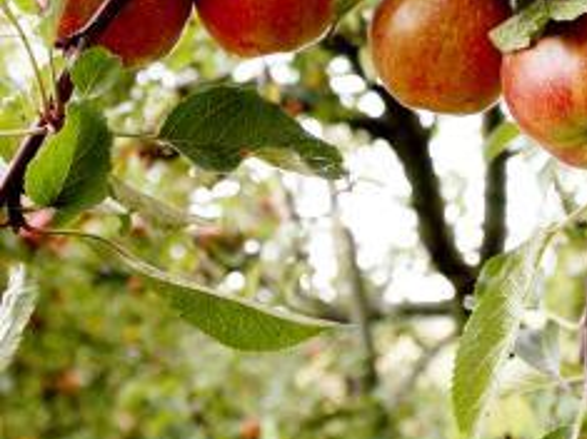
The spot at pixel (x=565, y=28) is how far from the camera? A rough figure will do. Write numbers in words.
seventy centimetres
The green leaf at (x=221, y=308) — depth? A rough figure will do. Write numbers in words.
seventy-one centimetres
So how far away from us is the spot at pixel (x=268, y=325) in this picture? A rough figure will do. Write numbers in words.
seventy centimetres
